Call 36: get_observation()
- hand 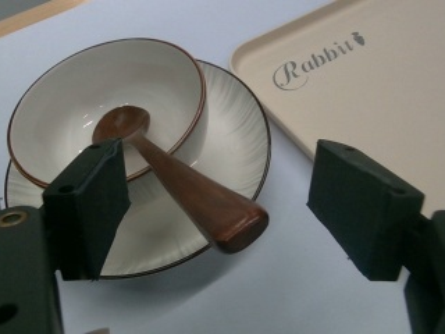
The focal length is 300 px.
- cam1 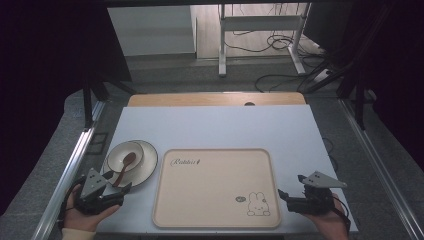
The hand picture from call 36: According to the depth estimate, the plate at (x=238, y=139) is 22 centimeters from the camera.
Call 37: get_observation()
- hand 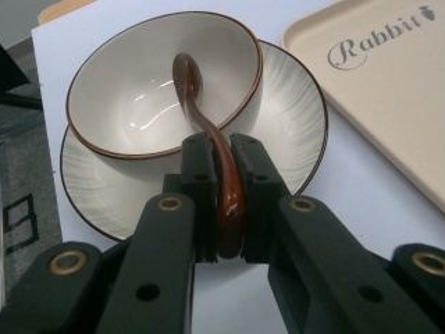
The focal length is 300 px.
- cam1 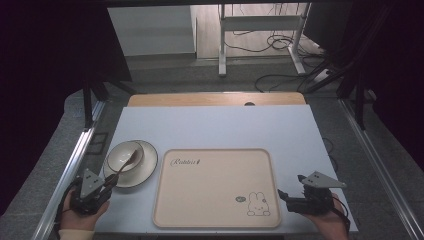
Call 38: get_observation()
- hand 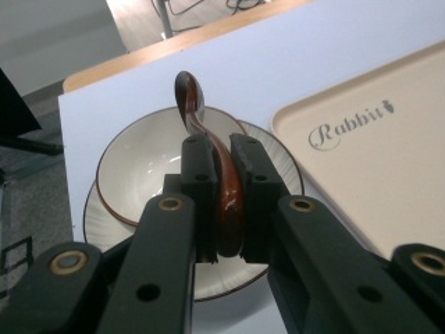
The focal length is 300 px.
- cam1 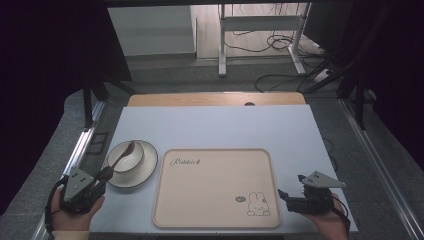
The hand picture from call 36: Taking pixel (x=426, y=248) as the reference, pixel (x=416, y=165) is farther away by 14 centimeters.
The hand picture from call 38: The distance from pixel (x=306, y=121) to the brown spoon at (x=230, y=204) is 26 centimeters.
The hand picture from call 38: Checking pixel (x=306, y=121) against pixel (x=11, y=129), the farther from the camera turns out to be pixel (x=11, y=129).
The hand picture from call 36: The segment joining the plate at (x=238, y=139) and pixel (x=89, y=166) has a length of 15 centimeters.
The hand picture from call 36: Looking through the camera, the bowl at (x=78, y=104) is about 21 centimeters away.
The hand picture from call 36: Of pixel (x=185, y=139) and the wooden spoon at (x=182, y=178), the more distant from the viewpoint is pixel (x=185, y=139).
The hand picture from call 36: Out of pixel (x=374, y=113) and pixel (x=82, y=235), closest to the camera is pixel (x=82, y=235).
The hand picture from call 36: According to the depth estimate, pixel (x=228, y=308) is 17 centimeters from the camera.
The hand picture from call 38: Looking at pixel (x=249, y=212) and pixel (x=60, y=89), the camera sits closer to pixel (x=249, y=212).
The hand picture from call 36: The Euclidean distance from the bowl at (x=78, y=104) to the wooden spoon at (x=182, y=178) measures 14 centimeters.
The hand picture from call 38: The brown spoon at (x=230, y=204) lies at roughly 9 centimeters from the camera.
